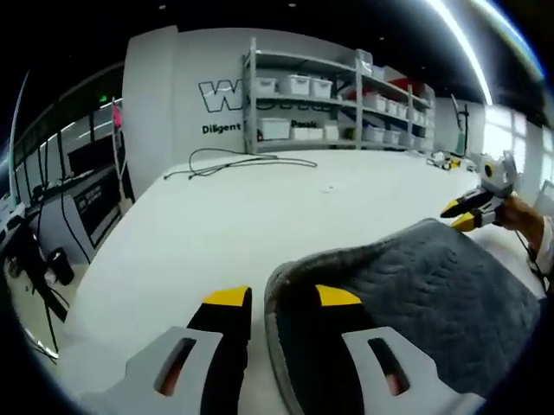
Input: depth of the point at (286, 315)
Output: Approx. 12.1 centimeters.
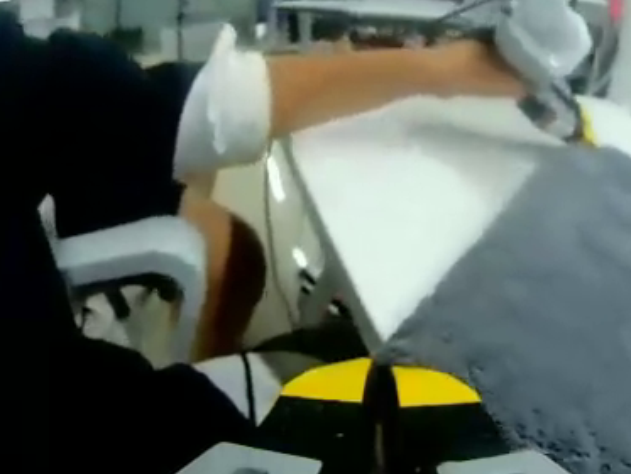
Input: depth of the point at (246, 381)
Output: Approx. 24.6 centimeters.
